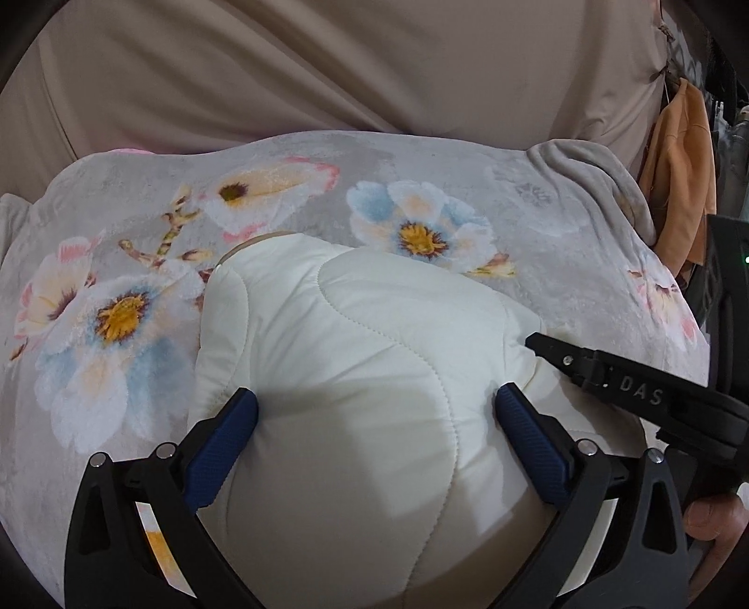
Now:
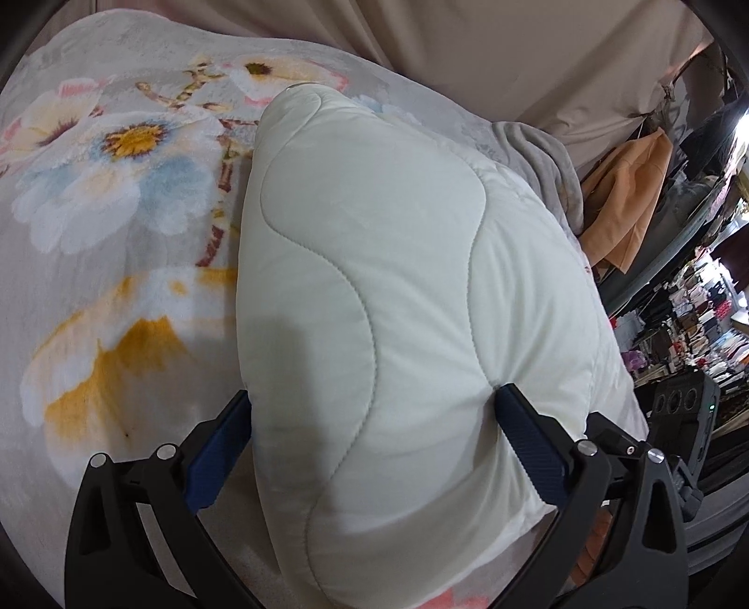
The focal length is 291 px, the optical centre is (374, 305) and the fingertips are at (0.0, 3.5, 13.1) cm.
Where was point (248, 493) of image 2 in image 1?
out of view
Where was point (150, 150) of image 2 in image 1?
[133, 331]
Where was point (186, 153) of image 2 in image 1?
[164, 333]
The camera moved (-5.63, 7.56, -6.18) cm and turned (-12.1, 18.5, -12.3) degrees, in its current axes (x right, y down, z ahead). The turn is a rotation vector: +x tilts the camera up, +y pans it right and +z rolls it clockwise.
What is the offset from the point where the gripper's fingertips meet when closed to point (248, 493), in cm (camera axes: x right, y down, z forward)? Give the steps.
In image 1: out of view, so can't triangulate
Estimated depth ≈ 11.1 cm
Right of the camera ≈ -6.2 cm
Down from the camera ≈ 9.3 cm
Offset = (right, down, depth) - fingertips = (-6.2, 9.3, 11.1) - (0.0, 3.5, 13.1) = (-6.2, 5.8, -2.0) cm
Between the fingers? no
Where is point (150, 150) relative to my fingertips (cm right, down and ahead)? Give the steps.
In image 1: (133, 331)
Lens distortion: too large to triangulate
Estimated depth ≈ 16.7 cm
Right of the camera ≈ -19.5 cm
Down from the camera ≈ -13.4 cm
Offset = (right, down, depth) - fingertips = (-19.5, -13.4, 16.7) - (0.0, 3.5, 13.1) = (-19.5, -16.9, 3.6) cm
Between the fingers? no
